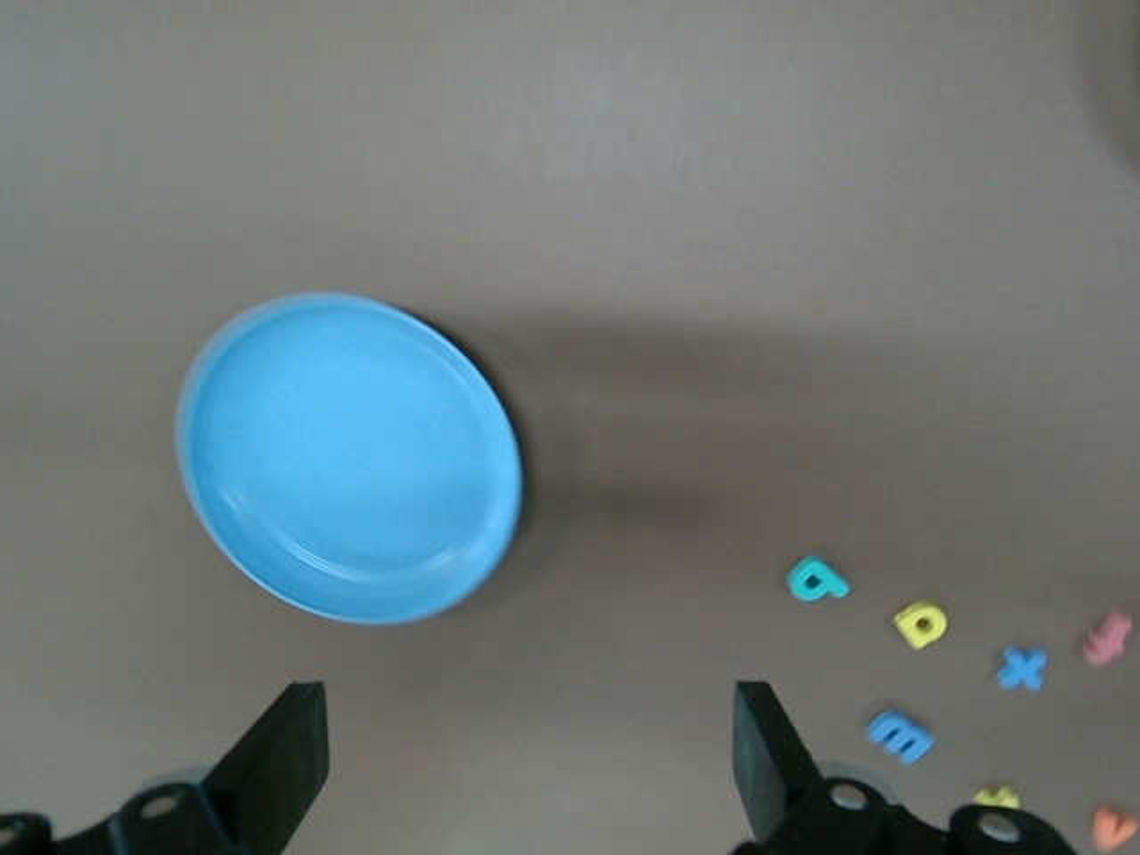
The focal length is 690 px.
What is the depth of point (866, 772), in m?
0.458
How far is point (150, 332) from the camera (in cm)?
40.3
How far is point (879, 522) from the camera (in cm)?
40.5
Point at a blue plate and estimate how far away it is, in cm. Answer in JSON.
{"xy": [350, 462], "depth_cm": 41.3}
